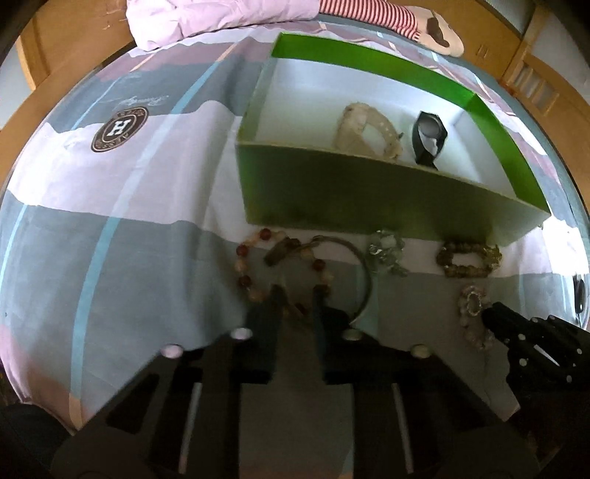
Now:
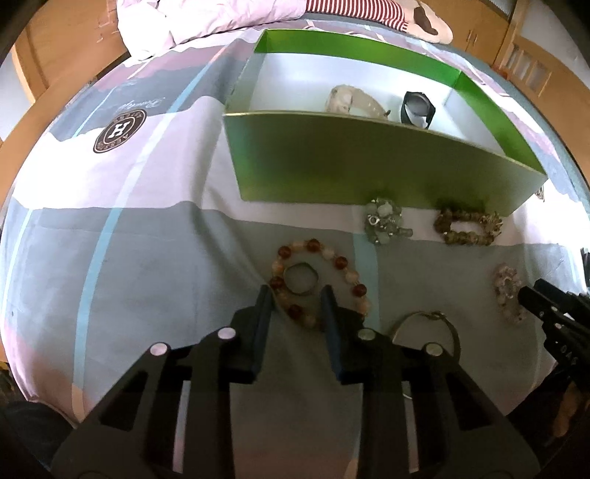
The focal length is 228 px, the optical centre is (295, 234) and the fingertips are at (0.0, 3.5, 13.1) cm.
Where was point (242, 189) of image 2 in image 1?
[247, 212]
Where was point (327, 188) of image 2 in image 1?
[333, 217]
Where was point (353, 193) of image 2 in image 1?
[358, 222]
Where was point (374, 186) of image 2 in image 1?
[380, 217]
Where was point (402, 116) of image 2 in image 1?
[414, 138]
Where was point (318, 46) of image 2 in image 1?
[331, 55]
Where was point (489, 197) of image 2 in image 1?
[491, 230]
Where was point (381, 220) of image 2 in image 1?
[383, 251]
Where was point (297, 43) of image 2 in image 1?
[310, 50]
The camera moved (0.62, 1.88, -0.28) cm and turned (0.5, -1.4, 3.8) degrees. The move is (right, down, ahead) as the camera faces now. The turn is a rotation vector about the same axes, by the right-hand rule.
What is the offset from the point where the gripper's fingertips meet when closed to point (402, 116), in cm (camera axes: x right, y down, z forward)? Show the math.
In image 1: (414, 138)
Lens distortion: too large to triangulate
Depth by eye ≈ 20.6 cm
Right of the camera ≈ 11.8 cm
Down from the camera ≈ -13.0 cm
From the fingertips = (right, down, depth) − fingertips = (11.8, -13.0, 20.6) − (0.0, 3.5, 13.1) = (11.8, -16.5, 7.5) cm
Between the fingers? no
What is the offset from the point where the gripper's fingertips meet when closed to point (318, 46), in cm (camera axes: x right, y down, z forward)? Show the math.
In image 1: (331, 55)
Lens distortion: too large to triangulate
Depth by eye ≈ 19.9 cm
Right of the camera ≈ 2.7 cm
Down from the camera ≈ -22.0 cm
From the fingertips = (right, down, depth) − fingertips = (2.7, -22.0, 19.9) − (0.0, 3.5, 13.1) = (2.7, -25.5, 6.8) cm
Between the fingers? no
